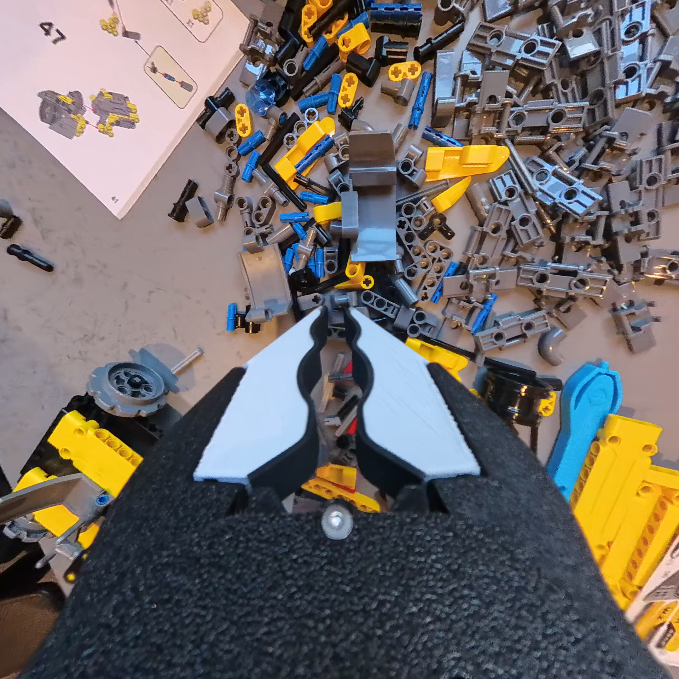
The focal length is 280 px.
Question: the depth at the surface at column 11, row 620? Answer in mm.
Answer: 293 millimetres.

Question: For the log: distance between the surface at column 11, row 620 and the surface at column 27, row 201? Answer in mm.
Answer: 419 millimetres.

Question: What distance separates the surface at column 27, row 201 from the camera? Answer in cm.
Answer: 17.3 centimetres.

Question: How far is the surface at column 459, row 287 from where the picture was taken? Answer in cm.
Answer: 15.1 centimetres.

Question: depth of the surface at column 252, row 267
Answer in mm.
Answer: 158 millimetres.

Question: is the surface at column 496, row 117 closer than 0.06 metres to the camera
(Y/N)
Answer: N.

